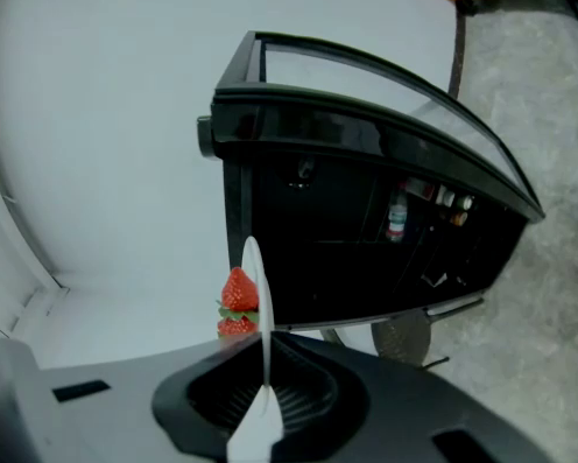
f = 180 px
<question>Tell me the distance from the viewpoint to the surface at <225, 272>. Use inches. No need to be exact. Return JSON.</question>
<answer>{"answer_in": 37}</answer>
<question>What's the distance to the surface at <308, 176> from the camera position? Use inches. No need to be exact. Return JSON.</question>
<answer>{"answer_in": 10}</answer>
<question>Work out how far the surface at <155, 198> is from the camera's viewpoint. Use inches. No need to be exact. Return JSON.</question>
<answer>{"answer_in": 26}</answer>
